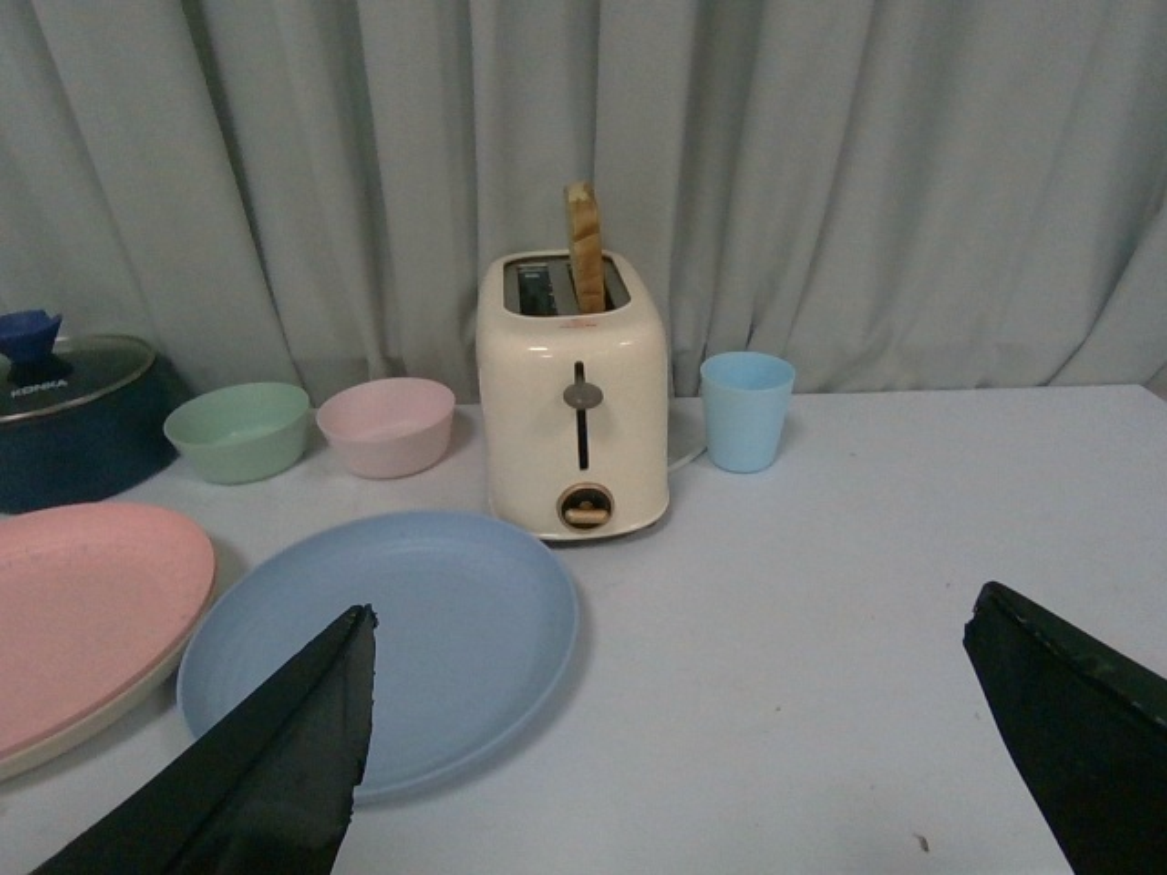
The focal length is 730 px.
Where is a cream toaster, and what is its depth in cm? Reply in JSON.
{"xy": [573, 381], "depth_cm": 46.3}
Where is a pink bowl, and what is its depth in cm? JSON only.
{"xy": [411, 438], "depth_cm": 60.0}
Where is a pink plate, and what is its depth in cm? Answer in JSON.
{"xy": [106, 584], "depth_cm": 49.9}
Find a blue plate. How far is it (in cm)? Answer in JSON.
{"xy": [476, 606], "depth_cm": 47.9}
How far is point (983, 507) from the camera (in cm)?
56.7
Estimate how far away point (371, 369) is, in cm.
69.3
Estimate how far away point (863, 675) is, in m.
0.427
